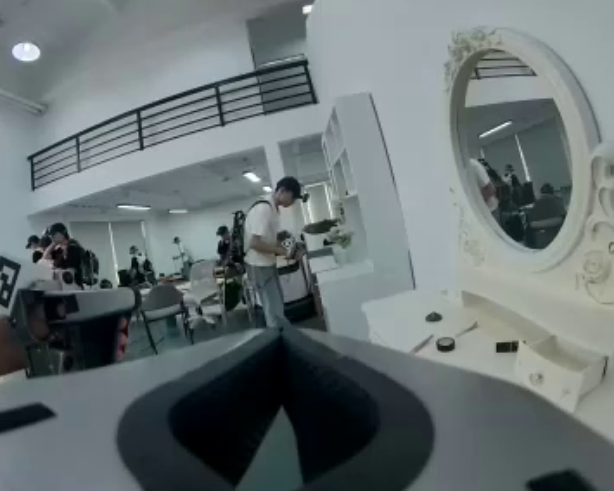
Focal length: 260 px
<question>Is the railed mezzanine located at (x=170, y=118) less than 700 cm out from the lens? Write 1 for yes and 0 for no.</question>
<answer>1</answer>
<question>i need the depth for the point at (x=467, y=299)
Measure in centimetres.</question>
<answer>82.6 cm</answer>
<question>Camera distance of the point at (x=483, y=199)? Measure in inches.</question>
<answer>32.1 in</answer>
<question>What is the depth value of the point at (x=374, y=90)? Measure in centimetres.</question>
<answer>142.0 cm</answer>
